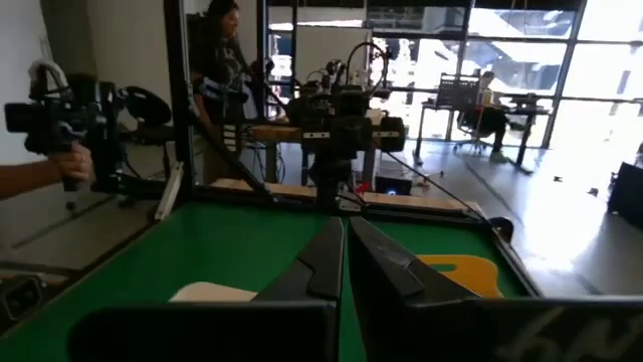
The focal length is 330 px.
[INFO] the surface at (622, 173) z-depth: 316 centimetres
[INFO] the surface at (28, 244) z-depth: 207 centimetres
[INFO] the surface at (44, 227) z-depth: 228 centimetres
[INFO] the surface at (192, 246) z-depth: 66 centimetres
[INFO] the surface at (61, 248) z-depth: 206 centimetres
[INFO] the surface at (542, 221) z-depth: 307 centimetres
